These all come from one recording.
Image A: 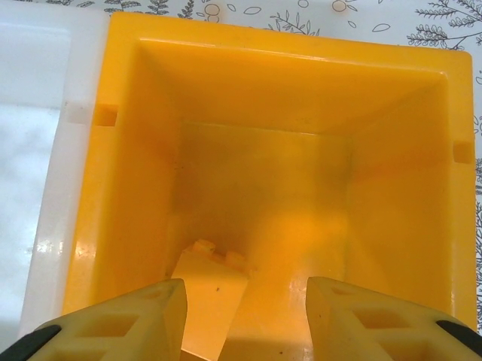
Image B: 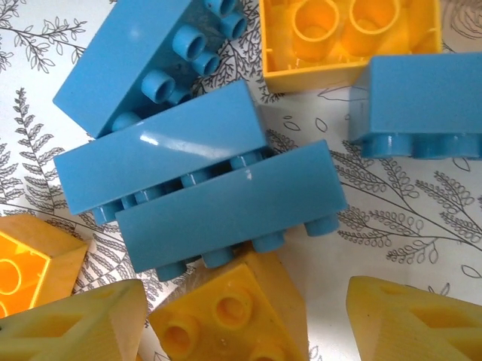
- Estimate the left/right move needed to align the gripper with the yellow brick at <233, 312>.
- 4 millimetres to the left.
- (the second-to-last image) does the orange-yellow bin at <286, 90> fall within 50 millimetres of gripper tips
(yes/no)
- No.
